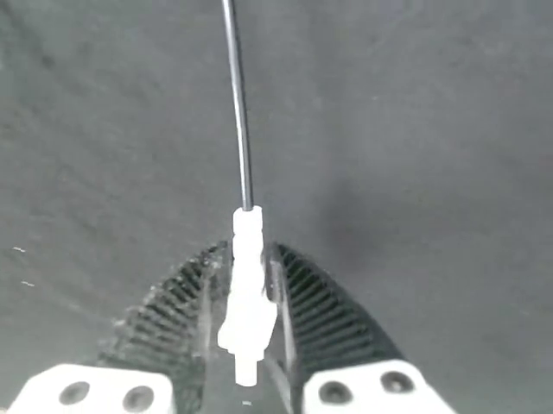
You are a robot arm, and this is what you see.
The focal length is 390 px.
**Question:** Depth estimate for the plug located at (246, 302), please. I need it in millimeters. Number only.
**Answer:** 117

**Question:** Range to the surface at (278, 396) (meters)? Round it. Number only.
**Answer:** 0.21

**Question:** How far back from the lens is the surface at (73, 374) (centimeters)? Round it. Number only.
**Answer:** 8

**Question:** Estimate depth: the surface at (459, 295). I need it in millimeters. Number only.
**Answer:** 173

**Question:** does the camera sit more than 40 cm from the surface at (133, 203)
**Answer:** No

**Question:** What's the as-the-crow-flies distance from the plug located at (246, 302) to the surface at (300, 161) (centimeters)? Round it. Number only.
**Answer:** 6

